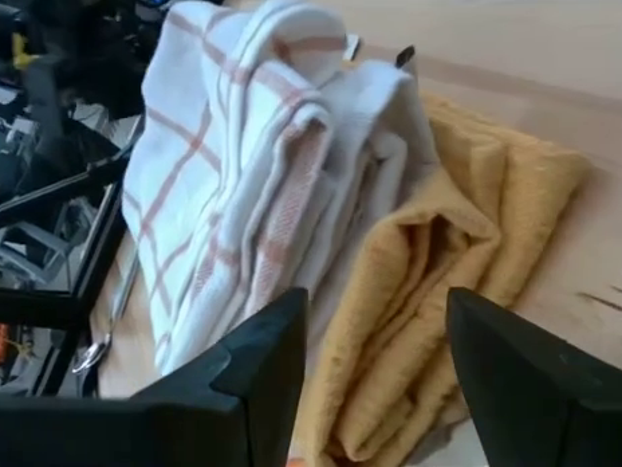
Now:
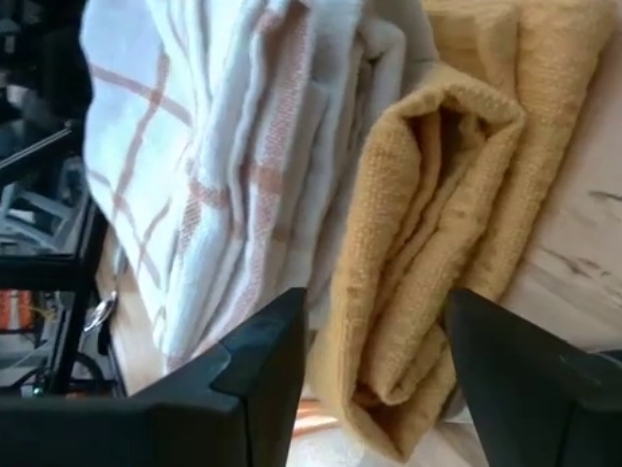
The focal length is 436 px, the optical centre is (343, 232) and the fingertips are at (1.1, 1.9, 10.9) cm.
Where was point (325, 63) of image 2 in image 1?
[335, 163]
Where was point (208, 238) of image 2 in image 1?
[218, 287]
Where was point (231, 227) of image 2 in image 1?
[238, 282]
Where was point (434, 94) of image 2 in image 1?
[427, 212]
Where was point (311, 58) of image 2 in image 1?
[322, 163]
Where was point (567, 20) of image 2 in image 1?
[544, 167]
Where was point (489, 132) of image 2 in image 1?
[471, 242]
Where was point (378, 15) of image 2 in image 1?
[387, 128]
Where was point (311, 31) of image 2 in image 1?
[325, 142]
